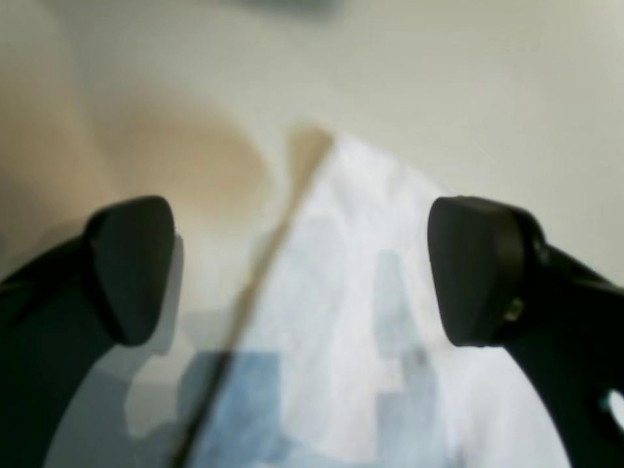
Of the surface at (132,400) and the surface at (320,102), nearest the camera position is the surface at (132,400).
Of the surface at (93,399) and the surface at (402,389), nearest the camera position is the surface at (93,399).
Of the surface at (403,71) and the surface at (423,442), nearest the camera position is the surface at (423,442).
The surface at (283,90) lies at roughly 168 mm from the camera.
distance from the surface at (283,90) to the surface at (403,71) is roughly 66 mm
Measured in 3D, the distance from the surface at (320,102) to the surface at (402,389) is 136 mm.
